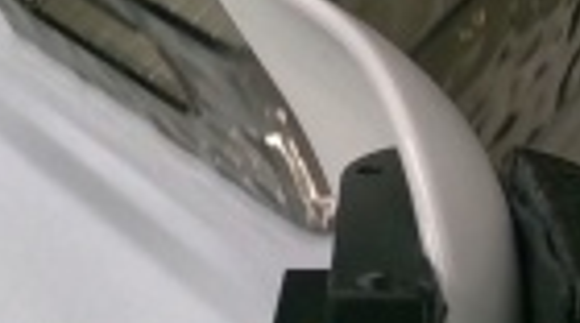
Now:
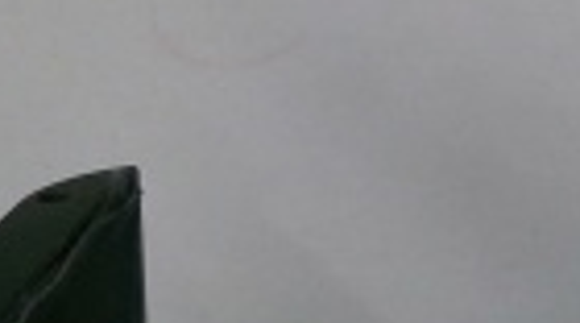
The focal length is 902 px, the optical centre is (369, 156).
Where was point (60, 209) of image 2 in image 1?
on the gripper
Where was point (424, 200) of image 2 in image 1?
out of view
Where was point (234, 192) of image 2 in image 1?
out of view
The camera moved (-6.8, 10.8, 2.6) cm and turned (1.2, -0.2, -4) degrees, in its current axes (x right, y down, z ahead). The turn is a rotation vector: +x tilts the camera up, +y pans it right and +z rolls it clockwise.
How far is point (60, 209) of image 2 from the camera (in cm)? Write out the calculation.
Match in image 1: it moves with the camera, so can't triangulate
Depth ≈ 8.4 cm
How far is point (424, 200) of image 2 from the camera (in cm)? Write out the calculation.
Match in image 1: out of view, so can't triangulate
Depth ≈ 15.6 cm
